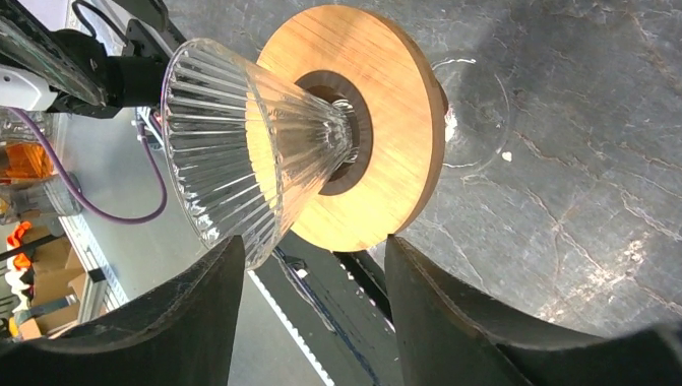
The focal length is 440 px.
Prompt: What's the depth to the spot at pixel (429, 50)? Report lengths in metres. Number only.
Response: 0.328

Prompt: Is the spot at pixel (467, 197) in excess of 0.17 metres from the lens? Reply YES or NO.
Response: YES

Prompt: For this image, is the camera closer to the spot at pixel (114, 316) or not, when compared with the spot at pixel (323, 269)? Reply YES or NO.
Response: YES

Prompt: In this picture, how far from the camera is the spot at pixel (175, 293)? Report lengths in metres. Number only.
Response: 0.094

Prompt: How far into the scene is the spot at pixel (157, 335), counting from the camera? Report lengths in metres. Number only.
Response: 0.070

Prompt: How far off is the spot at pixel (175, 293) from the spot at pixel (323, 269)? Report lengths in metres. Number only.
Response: 0.352

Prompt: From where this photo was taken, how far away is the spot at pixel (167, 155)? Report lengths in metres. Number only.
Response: 0.211

